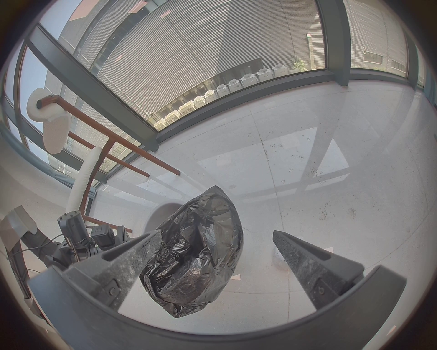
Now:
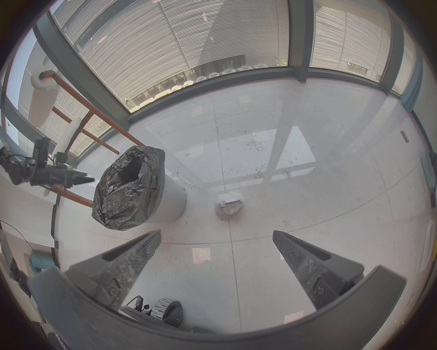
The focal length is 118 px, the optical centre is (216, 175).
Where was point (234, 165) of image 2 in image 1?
[293, 202]
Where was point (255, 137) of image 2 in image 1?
[314, 164]
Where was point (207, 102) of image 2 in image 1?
[245, 116]
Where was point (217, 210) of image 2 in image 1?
[275, 258]
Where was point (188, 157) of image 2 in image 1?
[234, 189]
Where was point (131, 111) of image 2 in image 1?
[158, 128]
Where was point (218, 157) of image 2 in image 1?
[272, 191]
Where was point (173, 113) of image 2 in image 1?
[206, 130]
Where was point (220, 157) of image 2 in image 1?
[275, 191]
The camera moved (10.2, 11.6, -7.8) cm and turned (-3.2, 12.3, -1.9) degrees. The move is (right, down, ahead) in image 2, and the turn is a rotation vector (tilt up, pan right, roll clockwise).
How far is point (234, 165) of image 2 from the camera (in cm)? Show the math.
Same point in image 1: (293, 202)
Lens distortion: too large to triangulate
Estimated depth: about 47.1 cm
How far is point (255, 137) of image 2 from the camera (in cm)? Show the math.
Same point in image 1: (314, 164)
Lens distortion: too large to triangulate
Estimated depth: about 49.4 cm
